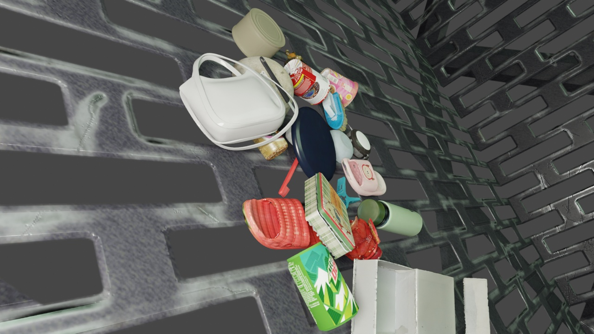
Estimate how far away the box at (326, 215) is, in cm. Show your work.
Opposite edges: (304, 181), (353, 249)
Physical size across the line of sight ~ 17.7 cm
Size in the image = sqrt((353 - 304)**2 + (249 - 181)**2) = 84 px
Focal length ~ 430 px
Distance = focal length * physical size / size in the image = 430 * 17.7 / 84 = 90.6 cm
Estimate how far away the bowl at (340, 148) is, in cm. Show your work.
Opposite edges: (333, 129), (340, 163)
Physical size across the line of sight ~ 9.9 cm
Size in the image = sqrt((340 - 333)**2 + (163 - 129)**2) = 35 px
Distance = focal length * physical size / size in the image = 430 * 9.9 / 35 = 121.6 cm
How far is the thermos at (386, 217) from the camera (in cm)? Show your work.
Opposite edges: (358, 207), (421, 228)
Physical size across the line of sight ~ 18.2 cm
Size in the image = sqrt((421 - 358)**2 + (228 - 207)**2) = 66 px
Distance = focal length * physical size / size in the image = 430 * 18.2 / 66 = 118.6 cm
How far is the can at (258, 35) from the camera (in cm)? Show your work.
Opposite edges: (242, 18), (274, 54)
Physical size across the line of sight ~ 12.9 cm
Size in the image = sqrt((274 - 242)**2 + (54 - 18)**2) = 48 px
Distance = focal length * physical size / size in the image = 430 * 12.9 / 48 = 115.6 cm
